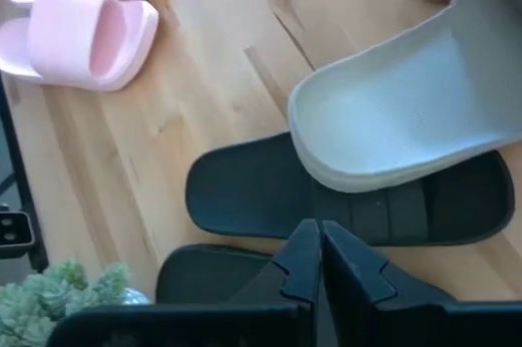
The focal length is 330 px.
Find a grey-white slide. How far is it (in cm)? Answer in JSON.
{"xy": [495, 75], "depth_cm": 17.9}
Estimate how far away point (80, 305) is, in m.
0.22
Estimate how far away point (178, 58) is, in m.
0.34
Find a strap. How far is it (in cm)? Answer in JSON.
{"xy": [63, 23], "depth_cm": 33.4}
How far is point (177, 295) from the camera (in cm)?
26.7
